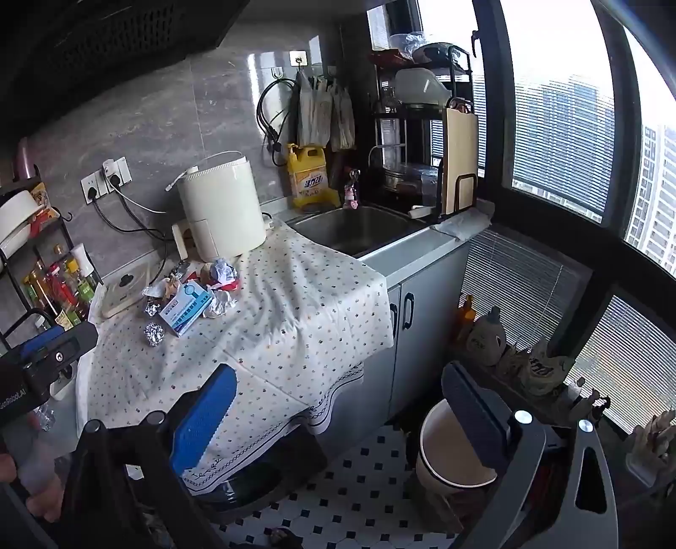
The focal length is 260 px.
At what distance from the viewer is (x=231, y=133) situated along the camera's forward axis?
70.1 centimetres

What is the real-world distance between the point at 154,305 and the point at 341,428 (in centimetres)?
70.2

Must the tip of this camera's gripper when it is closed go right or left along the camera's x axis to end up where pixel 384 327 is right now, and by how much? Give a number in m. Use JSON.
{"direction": "right", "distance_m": 0.101}

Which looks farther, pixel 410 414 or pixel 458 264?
pixel 410 414

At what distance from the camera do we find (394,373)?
2.727 feet

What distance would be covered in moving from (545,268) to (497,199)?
28.3 centimetres

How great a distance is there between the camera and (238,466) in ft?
1.62

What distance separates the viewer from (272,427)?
1.583ft

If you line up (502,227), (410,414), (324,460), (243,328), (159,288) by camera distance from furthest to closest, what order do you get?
1. (410,414)
2. (324,460)
3. (502,227)
4. (159,288)
5. (243,328)

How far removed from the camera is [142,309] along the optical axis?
52.6 cm

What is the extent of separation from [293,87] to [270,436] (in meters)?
1.10

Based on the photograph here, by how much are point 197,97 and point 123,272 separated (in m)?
0.63

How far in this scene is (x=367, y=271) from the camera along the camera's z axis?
1.775 ft

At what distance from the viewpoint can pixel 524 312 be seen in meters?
0.78

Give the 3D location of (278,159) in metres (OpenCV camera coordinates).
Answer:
(-0.212, -0.465, 0.831)

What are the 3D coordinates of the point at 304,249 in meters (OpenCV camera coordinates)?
(-0.082, -0.100, 0.637)

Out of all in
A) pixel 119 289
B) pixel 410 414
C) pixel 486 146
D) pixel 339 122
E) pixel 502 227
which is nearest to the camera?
pixel 119 289

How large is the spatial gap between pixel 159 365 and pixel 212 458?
0.23m

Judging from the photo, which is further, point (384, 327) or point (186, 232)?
point (186, 232)

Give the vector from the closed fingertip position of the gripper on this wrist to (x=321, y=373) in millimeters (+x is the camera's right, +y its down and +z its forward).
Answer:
(-33, 130, 370)

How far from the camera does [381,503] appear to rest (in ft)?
2.70

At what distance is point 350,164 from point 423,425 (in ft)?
3.04

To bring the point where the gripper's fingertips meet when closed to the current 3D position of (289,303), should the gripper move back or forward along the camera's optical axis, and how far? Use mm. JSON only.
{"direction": "forward", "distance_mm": 356}

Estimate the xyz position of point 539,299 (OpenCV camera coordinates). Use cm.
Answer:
(71.4, 3.4, 71.7)

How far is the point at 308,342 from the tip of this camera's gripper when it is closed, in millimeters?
338

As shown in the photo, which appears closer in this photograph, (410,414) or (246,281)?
(246,281)

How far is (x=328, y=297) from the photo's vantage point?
49.0 cm
